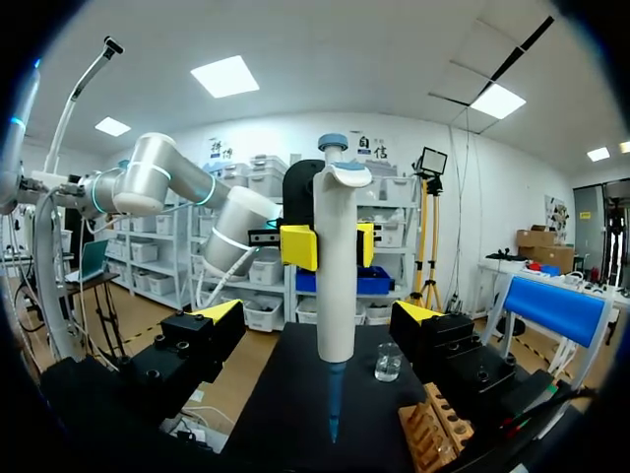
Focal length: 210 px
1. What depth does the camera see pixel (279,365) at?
around 18 inches
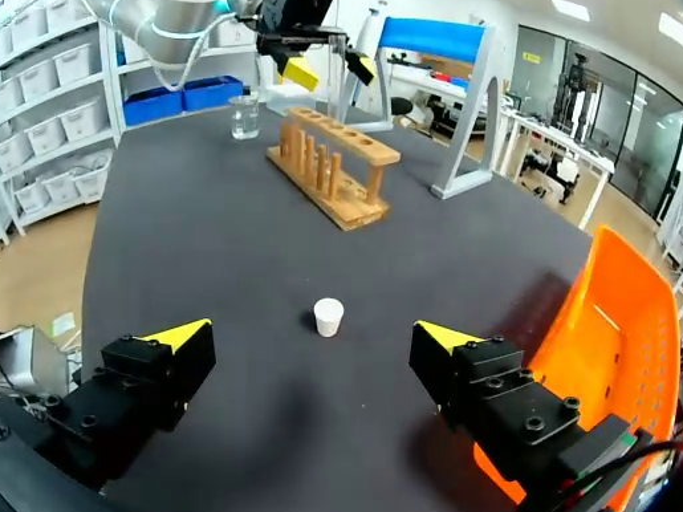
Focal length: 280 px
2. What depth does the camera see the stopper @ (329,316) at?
around 8 inches
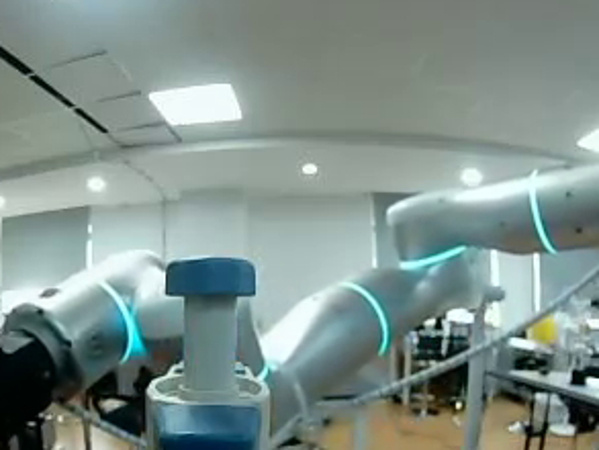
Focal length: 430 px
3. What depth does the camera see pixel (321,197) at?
around 216 inches
